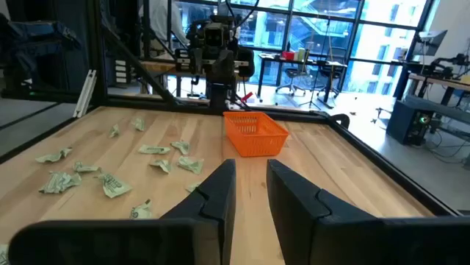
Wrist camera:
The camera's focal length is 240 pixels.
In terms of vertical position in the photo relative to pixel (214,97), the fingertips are further down.
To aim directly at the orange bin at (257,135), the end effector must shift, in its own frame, down.
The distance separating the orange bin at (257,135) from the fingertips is 38 centimetres.
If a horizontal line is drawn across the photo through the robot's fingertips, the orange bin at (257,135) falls above it.
